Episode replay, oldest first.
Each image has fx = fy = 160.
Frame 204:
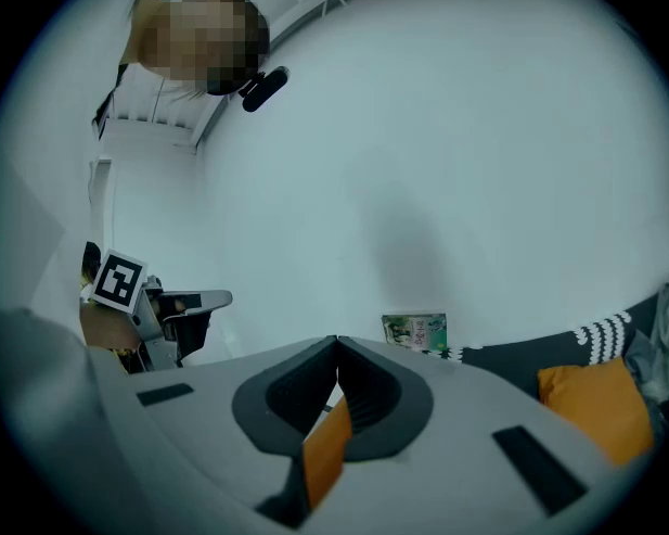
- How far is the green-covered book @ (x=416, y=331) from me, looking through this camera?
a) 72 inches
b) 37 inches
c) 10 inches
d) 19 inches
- d) 19 inches
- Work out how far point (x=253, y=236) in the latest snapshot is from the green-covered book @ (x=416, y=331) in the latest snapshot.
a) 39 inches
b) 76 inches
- a) 39 inches
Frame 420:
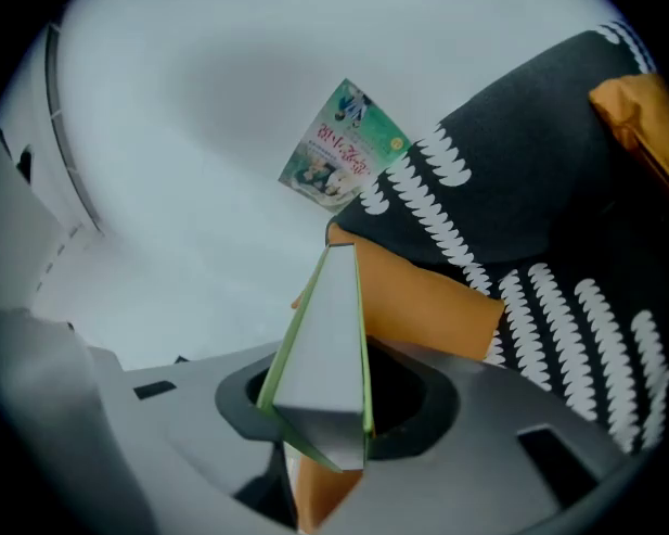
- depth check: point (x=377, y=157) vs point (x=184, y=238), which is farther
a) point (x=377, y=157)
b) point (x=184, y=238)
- b) point (x=184, y=238)
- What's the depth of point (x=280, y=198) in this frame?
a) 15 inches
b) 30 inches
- a) 15 inches
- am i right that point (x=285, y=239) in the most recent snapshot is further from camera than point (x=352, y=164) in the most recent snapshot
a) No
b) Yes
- b) Yes
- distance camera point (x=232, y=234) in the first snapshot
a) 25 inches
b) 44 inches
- b) 44 inches
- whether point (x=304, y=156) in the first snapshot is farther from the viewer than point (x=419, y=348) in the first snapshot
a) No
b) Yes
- b) Yes
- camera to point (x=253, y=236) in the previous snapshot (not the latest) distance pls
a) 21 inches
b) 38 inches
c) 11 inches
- b) 38 inches
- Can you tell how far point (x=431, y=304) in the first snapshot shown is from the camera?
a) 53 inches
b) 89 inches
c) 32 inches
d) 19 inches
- d) 19 inches
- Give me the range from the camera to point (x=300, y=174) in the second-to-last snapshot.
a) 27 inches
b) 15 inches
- a) 27 inches
